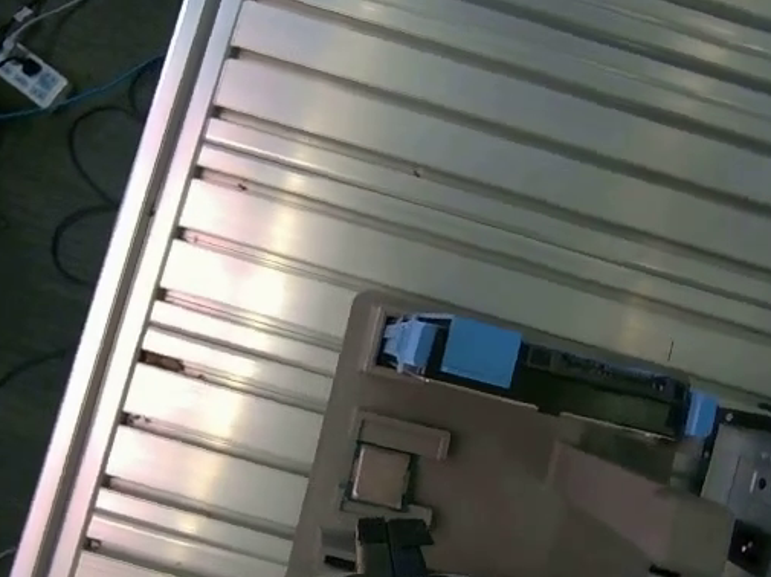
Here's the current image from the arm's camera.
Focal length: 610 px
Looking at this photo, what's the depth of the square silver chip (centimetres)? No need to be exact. About 36cm.
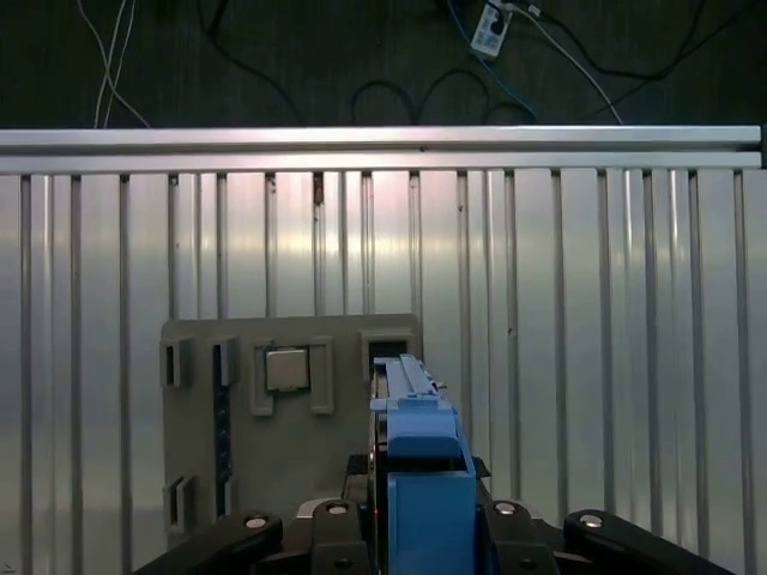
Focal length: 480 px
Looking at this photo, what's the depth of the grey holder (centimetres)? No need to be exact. About 38cm.
